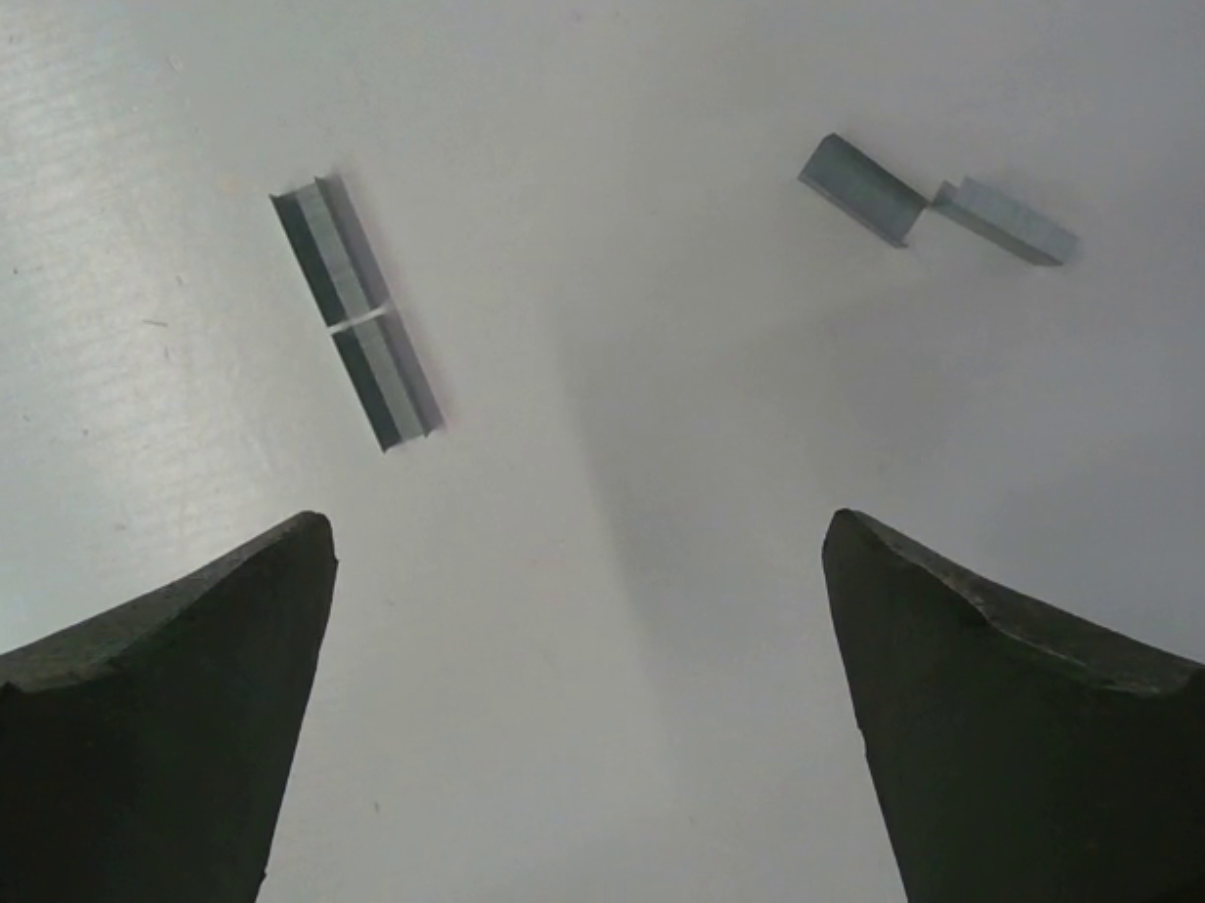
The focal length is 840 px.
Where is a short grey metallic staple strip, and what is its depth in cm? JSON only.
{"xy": [842, 171], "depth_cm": 21.6}
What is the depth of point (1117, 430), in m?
0.24
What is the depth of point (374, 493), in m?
0.23
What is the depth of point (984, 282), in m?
0.23
